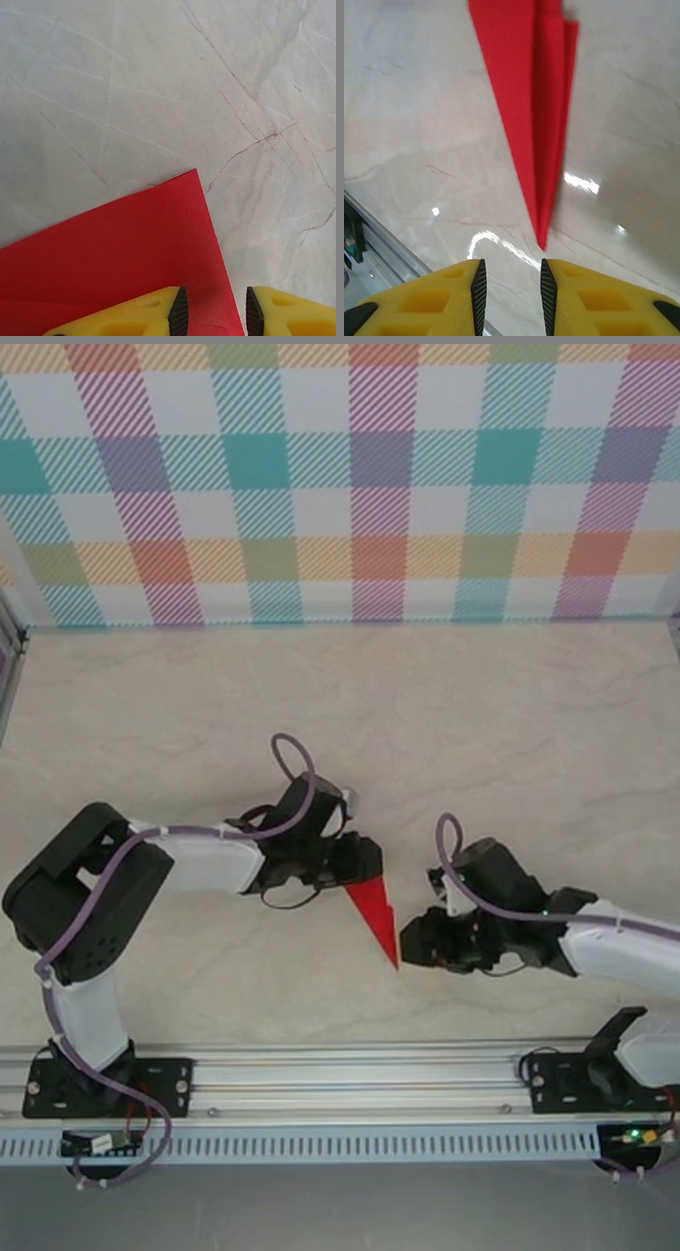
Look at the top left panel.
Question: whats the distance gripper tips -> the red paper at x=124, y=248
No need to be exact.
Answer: 3 centimeters.

